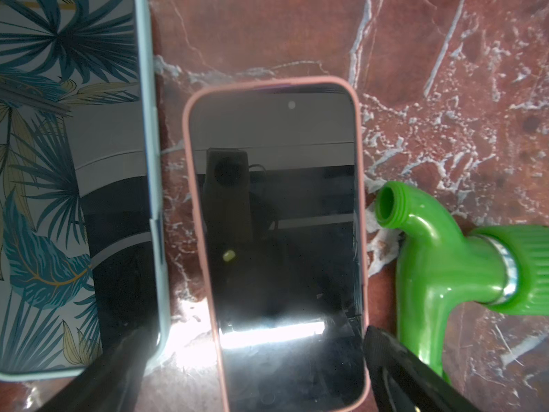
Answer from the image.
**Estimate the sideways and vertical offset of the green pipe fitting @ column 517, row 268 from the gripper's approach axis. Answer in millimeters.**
Right: 109 millimeters, up: 23 millimeters

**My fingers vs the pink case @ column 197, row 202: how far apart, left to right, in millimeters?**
Left: 25 millimeters

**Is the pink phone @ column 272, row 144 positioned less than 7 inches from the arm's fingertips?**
Yes

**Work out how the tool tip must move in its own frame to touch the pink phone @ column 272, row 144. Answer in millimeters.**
Right: 8 millimeters, up: 65 millimeters, forward: 38 millimeters

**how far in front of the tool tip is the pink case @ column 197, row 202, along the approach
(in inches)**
Approx. 1.0 inches

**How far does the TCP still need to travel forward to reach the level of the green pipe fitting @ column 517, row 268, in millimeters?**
Approx. 12 millimeters

